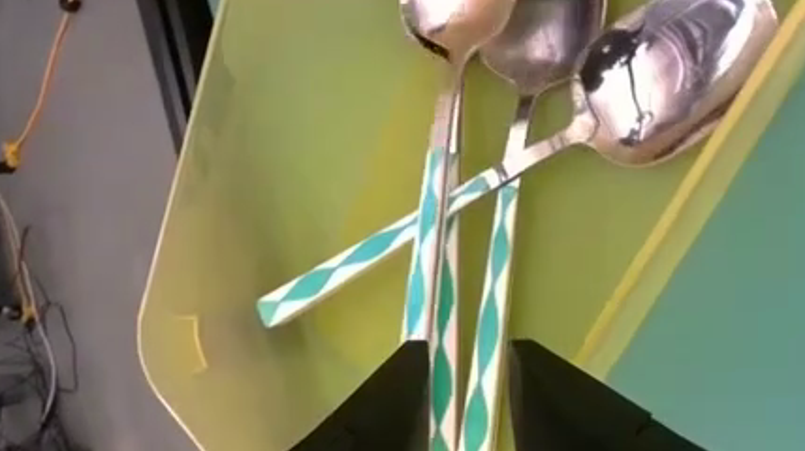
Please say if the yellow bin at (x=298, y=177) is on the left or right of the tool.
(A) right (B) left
B
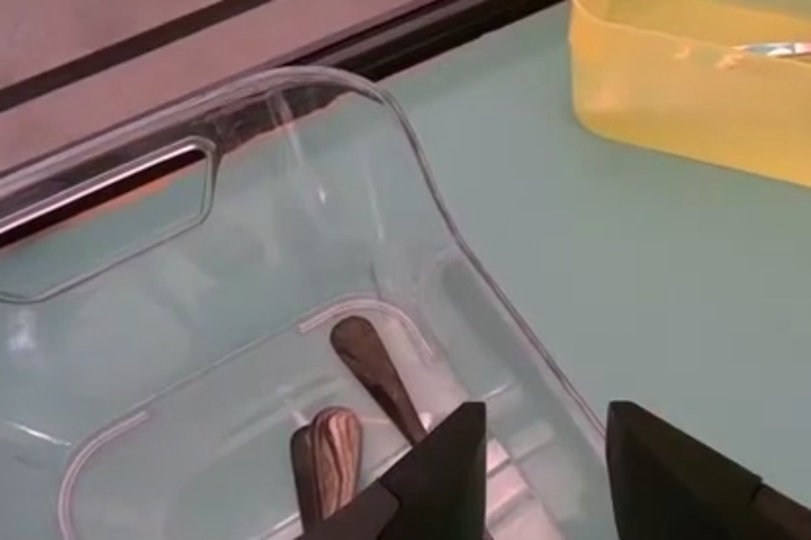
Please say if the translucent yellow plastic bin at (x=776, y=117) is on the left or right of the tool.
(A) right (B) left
A
